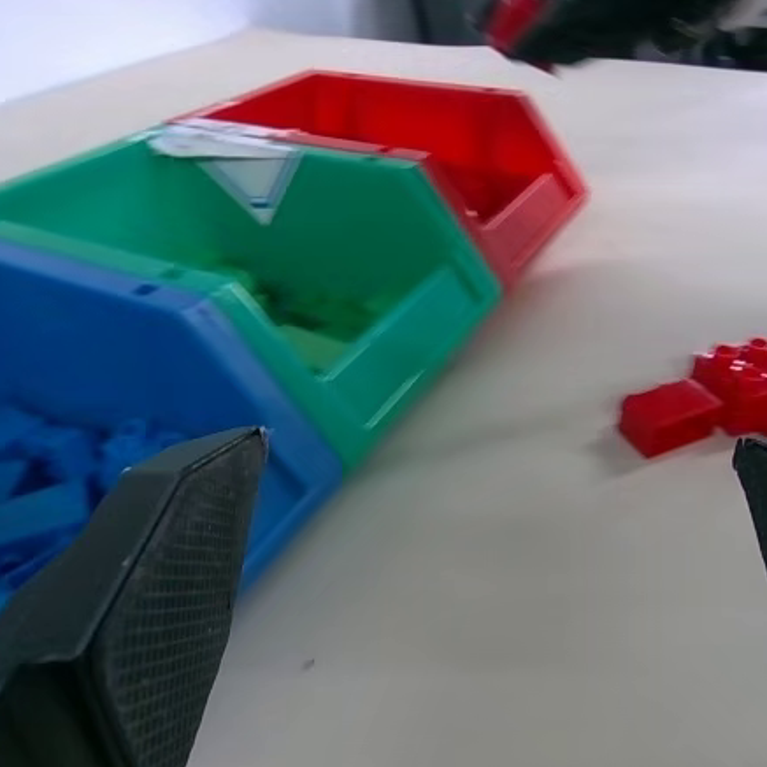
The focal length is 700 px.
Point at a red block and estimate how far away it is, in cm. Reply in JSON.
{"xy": [667, 418], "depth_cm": 24.5}
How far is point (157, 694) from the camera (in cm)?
6.6
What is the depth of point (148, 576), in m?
0.064
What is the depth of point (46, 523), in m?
0.199
